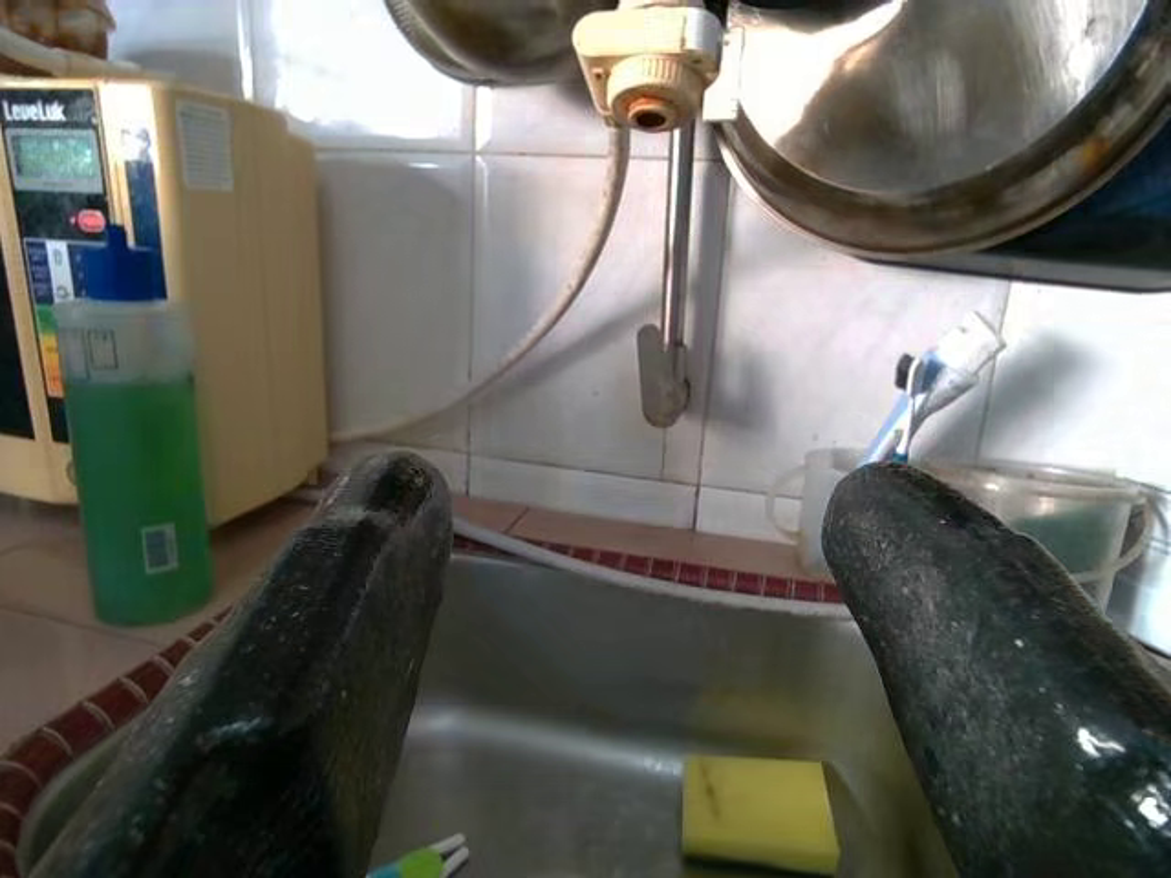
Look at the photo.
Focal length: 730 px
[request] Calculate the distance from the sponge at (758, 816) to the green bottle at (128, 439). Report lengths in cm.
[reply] 42.7cm.
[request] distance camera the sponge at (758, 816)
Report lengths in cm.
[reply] 46.0cm.
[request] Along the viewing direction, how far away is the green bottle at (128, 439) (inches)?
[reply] 14.7in.
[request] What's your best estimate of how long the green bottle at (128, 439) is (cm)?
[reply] 21.0cm.
